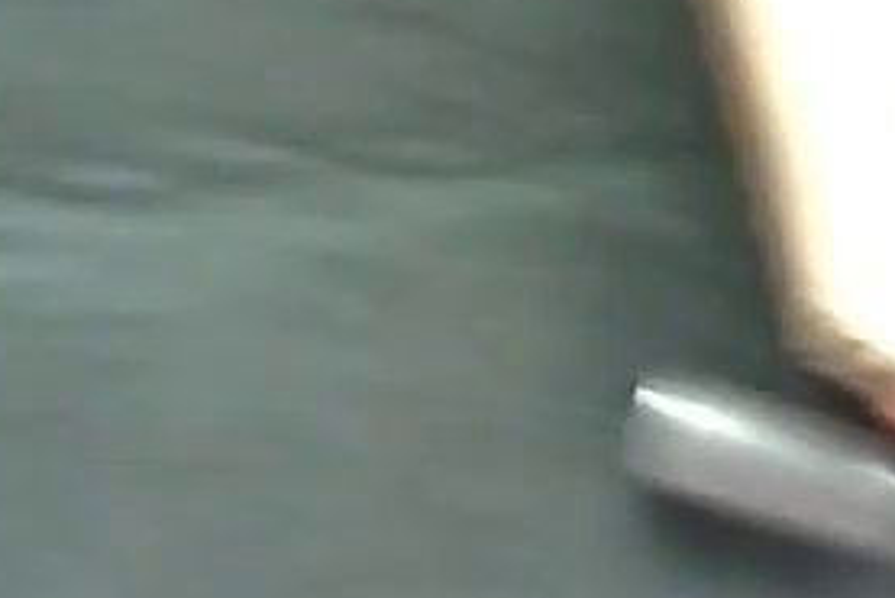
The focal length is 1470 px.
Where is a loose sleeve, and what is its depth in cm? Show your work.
Pixel: (783, 463)
Edges: (767, 531), (807, 412)
Size in pixels = sqrt((807 - 767)^2 + (531 - 412)^2) = 126 px
Physical size ≈ 1.7 cm
Depth = focal length * physical size / size in pixels = 1470 * 1.7 / 126 = 19.8 cm
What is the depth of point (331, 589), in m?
0.186
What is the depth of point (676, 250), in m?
0.192
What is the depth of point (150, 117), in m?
0.183
